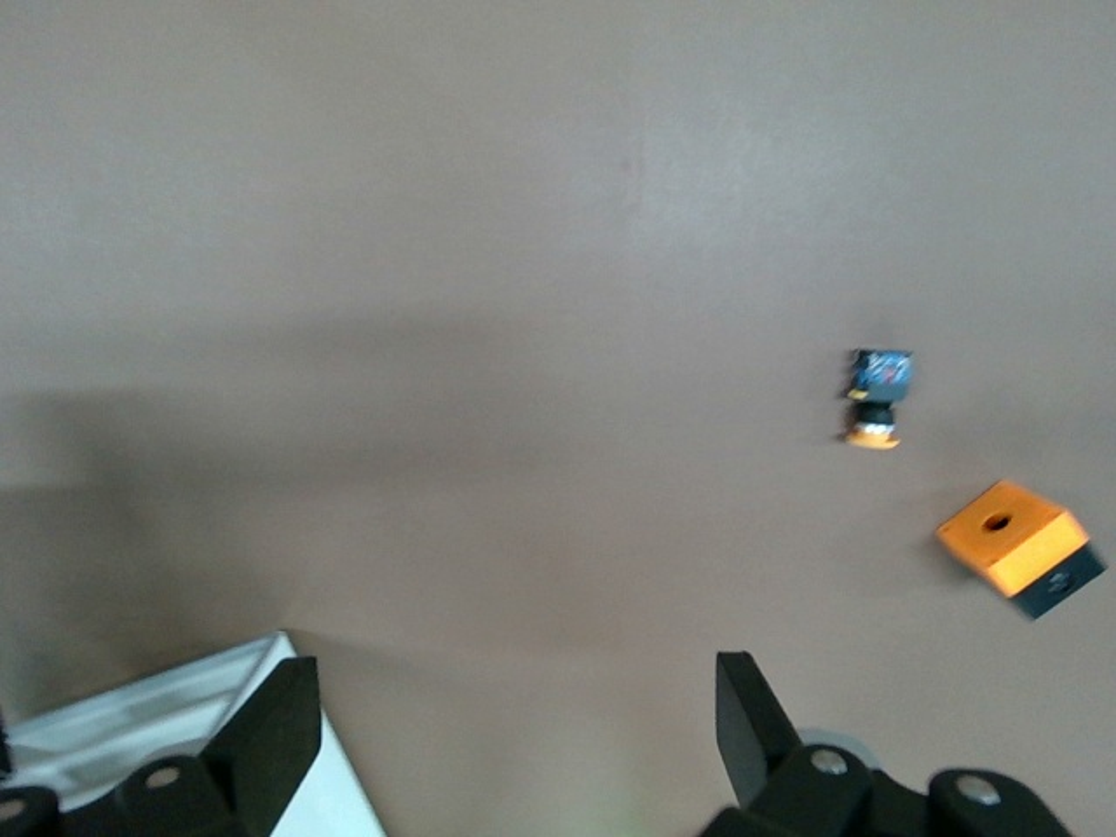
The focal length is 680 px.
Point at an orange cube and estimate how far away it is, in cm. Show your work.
Pixel: (1015, 536)
Edges: (983, 578), (1070, 511)
Size in pixels = √((1070 - 983)² + (578 - 511)²) = 110 px
Actual size ≈ 8.0 cm
Depth = focal length · actual size / size in pixels = 680 · 8.0 / 110 = 49.5 cm
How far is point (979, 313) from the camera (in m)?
0.543
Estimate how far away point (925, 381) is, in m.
0.556
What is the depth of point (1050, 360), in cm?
55.3
